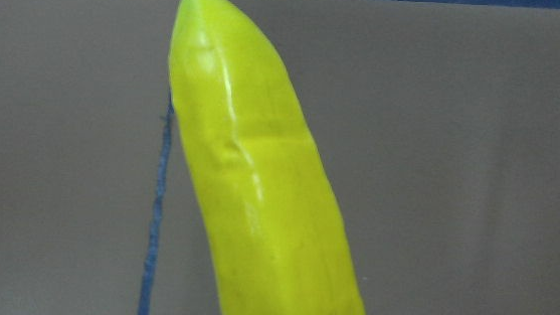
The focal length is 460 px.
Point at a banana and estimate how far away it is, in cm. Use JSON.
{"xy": [289, 294], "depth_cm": 11.9}
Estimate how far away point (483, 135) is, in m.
0.303
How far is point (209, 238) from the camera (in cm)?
13.7
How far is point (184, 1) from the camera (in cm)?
15.6
